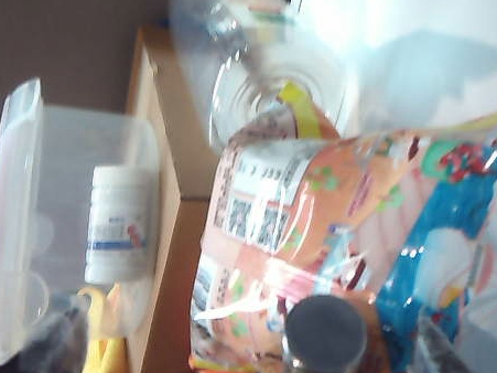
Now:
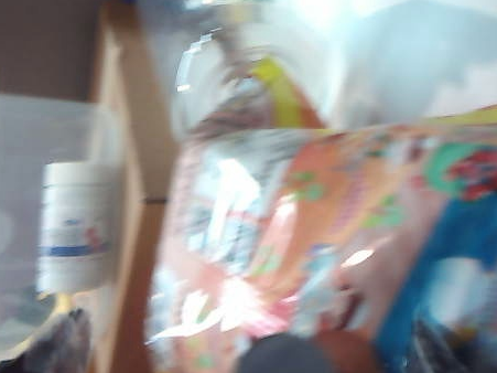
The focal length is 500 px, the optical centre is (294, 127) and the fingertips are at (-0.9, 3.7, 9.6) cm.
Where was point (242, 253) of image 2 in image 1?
[270, 235]
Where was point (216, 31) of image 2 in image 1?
[244, 51]
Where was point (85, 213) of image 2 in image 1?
[126, 212]
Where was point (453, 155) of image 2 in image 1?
[441, 149]
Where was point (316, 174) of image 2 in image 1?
[333, 170]
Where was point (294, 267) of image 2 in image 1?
[314, 244]
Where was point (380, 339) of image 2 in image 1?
[383, 296]
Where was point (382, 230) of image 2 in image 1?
[387, 211]
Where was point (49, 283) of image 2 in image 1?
[95, 274]
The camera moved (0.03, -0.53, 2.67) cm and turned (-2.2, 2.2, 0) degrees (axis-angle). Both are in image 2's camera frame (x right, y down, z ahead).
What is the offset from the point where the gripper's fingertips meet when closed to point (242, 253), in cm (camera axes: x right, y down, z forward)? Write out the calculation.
Match in image 1: (270, 235)
Lens distortion: small
Corrected for the turn = (270, 235) rotated by (2.2, -2.2, 0) degrees = (251, 215)
Disparity in y = 215 - 253 = -38 px
Pixels from centre = 215 - 127 = 88 px
Depth = (focal length * move down - pixels from centre * move ahead) / disparity = (500 * (-0.53) - 88 * 2.67) / (-38) = (-265 - 234.96) / (-38) = -499.96 / (-38) = 13.2 cm
Right of the camera = (x - centre x) * depth / focal length = (242 - 294) * 13.2 / 500 = -1.4 cm
Down from the camera = (y - centre y) * depth / focal length = (253 - 127) * 13.2 / 500 = 3.3 cm
From the fingertips = (right, down, depth) - fingertips = (-1.4, 3.3, 13.2) - (-0.9, 3.7, 9.6) = (-0.5, -0.4, 3.6) cm
If I closed now, would that point be between the fingertips? no
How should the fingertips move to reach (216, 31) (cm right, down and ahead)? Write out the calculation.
Match in image 1: (244, 51)
Lens distortion: small
Corrected for the turn = (244, 51) rotated by (2.2, -2.2, 0) degrees = (224, 31)
Disparity in x = 224 - 216 = 8 px, too small to triangulate
Estimated depth ~ 21.7 cm
Right of the camera = (x - centre x) * depth / focal length = (216 - 294) * 21.7 / 500 = -3.4 cm
Down from the camera = (y - centre y) * depth / focal length = (31 - 127) * 21.7 / 500 = -4.2 cm
From the fingertips = (right, down, depth) - fingertips = (-3.4, -4.2, 21.7) - (-0.9, 3.7, 9.6) = (-2.5, -7.9, 12.1) cm
If I closed now, would that point be between the fingertips? no
